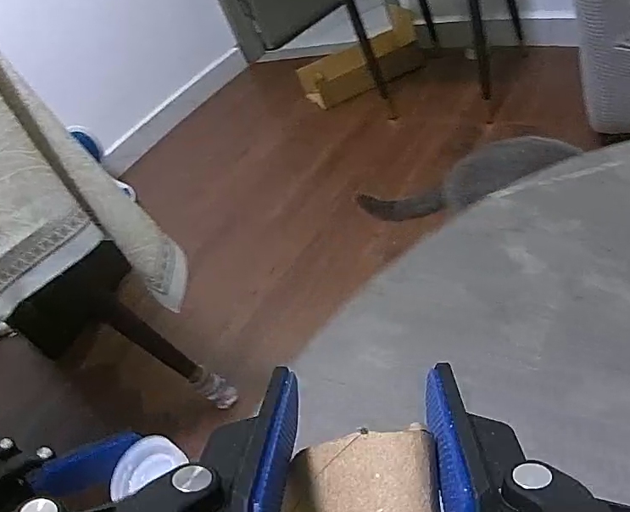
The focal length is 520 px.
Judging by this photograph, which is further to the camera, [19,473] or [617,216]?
[617,216]

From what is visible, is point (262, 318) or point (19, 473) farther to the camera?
point (262, 318)

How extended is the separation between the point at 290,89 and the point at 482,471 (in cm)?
193.8

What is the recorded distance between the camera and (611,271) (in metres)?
0.201

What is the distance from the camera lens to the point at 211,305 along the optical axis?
114.3 centimetres

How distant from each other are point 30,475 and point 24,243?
1.345ft

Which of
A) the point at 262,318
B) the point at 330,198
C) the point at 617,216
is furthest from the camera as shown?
the point at 330,198

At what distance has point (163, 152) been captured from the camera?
1929 mm

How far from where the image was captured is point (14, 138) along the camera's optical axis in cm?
49.8

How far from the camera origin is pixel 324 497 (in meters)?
0.097

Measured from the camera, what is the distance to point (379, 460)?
99 millimetres

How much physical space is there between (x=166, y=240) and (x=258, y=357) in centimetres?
39.8

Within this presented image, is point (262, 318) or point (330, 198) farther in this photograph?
point (330, 198)

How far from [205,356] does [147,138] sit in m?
1.278

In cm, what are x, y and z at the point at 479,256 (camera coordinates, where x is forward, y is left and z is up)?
(23.8, -7.8, -0.1)

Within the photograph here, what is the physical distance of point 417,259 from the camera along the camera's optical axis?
25.3cm

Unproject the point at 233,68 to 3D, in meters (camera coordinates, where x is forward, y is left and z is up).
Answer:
(2.263, 0.384, 0.853)

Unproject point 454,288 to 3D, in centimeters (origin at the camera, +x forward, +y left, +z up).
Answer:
(23.1, -6.3, -1.5)

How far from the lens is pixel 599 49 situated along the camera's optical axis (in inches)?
30.47

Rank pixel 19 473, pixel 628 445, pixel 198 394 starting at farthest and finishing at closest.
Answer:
pixel 198 394, pixel 19 473, pixel 628 445

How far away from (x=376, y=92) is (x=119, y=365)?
1.114 meters

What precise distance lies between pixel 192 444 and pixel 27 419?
21.23 inches

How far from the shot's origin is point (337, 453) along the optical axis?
0.102m
